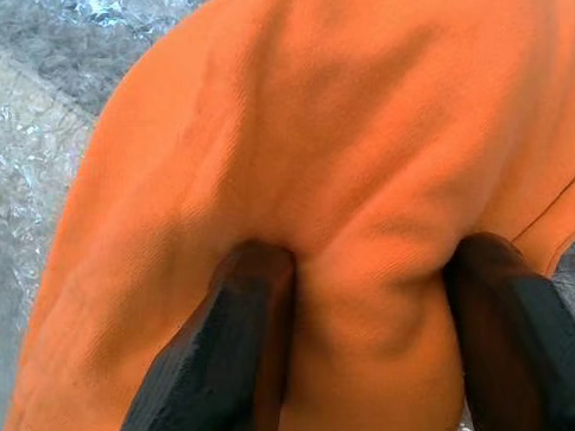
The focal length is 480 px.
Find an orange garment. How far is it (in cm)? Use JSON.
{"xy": [367, 107], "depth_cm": 8.5}
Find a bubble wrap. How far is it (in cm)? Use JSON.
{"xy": [52, 21], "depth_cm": 13.8}
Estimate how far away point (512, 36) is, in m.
0.08
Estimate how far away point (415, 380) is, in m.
0.08
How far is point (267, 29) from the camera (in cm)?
8.3
